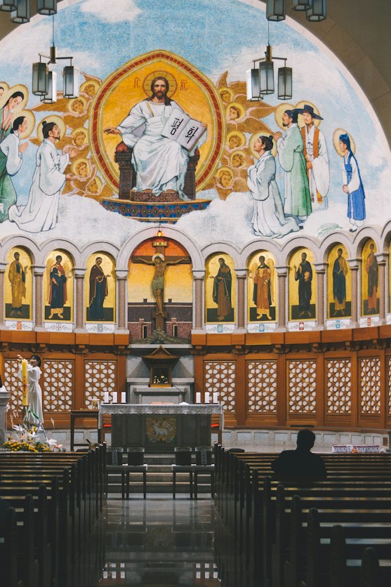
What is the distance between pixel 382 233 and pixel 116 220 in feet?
22.1

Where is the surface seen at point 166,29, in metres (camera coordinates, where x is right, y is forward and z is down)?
(-0.62, 23.18, -5.72)

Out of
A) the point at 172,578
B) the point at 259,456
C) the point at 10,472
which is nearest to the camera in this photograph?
the point at 172,578

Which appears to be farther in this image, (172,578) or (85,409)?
(85,409)

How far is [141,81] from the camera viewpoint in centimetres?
2438

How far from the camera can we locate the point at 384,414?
2201 cm

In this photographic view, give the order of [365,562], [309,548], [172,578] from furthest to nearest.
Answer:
[172,578] → [309,548] → [365,562]

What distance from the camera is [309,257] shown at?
967 inches

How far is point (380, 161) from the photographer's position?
21513 mm

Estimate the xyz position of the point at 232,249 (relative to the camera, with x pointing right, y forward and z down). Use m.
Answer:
(0.88, 25.52, -1.04)

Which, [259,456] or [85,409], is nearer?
[259,456]

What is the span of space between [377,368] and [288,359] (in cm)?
268

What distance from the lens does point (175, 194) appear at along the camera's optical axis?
25.5 m

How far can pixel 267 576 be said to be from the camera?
912cm

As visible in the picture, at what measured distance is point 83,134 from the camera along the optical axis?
81.0ft

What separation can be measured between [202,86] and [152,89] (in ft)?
3.78

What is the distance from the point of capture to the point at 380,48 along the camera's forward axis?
1892 cm

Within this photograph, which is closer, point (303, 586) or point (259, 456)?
point (303, 586)

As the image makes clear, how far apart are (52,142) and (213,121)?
12.2 ft

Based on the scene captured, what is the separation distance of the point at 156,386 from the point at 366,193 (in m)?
6.43

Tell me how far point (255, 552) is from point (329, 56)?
41.0 feet

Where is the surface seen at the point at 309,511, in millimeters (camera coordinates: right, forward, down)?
(687, 6472, 1309)

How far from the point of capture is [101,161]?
2511 cm
